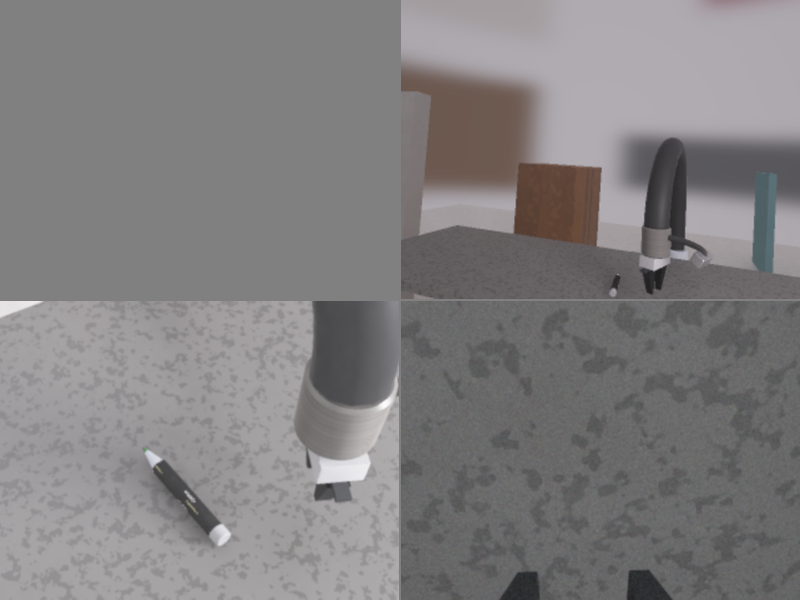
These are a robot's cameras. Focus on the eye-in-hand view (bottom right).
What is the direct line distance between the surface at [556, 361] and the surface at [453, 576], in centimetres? 11.2cm
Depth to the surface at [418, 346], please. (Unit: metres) 0.128m
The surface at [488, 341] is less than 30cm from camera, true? Yes
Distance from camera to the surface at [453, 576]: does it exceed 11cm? Yes
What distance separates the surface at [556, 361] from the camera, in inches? 5.3in
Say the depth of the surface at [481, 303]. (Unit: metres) 0.123m
